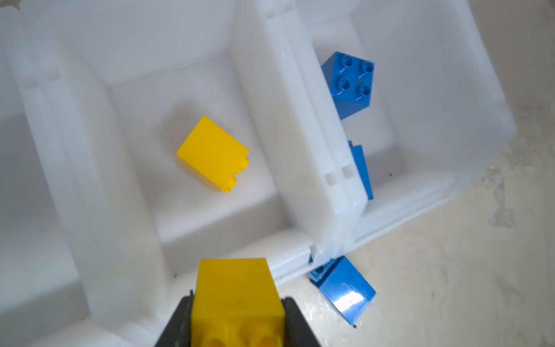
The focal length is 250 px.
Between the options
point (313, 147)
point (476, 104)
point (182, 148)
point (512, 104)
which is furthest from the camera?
point (512, 104)

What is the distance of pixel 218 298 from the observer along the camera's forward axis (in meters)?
0.084

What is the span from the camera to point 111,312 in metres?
0.101

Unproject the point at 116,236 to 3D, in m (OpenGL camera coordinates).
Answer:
(-0.073, -0.026, -0.103)

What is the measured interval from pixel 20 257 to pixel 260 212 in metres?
0.173

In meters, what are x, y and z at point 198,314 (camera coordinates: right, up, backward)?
(-0.025, -0.042, -0.076)

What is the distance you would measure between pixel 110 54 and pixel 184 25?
5.0 cm

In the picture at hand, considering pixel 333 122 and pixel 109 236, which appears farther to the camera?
pixel 333 122

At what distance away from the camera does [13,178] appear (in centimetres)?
15.0

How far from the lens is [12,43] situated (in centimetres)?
9.5

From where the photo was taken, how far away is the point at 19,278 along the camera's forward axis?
148 millimetres

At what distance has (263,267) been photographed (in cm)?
10.2

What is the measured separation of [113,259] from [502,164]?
0.336m

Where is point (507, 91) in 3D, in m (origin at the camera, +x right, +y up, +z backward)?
(0.224, 0.076, -0.281)

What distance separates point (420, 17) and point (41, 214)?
0.992 ft

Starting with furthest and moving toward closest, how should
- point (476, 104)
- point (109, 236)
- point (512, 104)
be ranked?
point (512, 104) → point (476, 104) → point (109, 236)

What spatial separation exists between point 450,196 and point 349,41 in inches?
5.67

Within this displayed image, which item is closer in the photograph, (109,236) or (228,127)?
(109,236)

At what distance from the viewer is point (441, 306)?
0.797 feet

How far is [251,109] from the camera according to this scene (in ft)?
0.655

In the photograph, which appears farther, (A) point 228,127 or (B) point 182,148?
(A) point 228,127

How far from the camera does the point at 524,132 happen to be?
0.931ft

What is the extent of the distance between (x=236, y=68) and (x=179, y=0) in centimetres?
7.3
